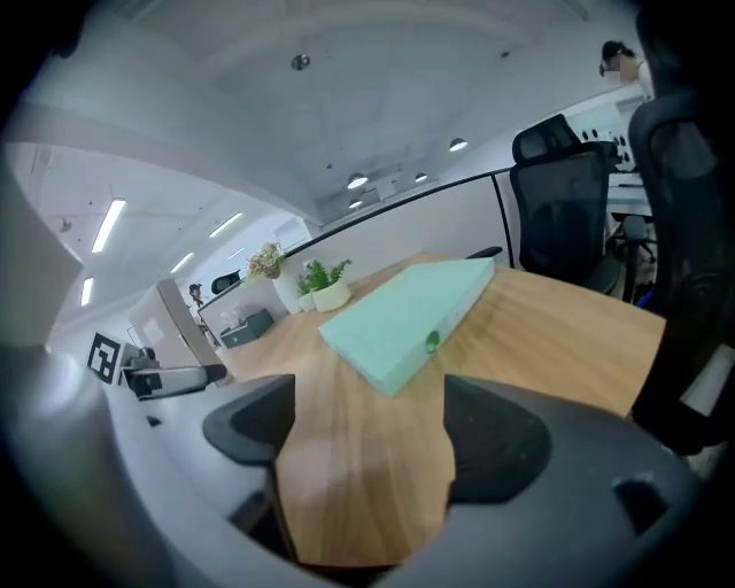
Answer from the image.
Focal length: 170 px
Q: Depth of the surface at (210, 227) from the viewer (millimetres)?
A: 3449 mm.
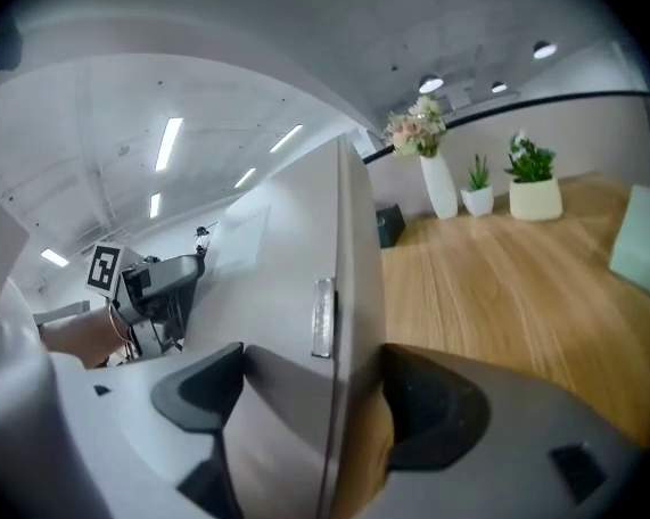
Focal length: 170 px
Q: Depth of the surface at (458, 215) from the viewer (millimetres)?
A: 419 mm.
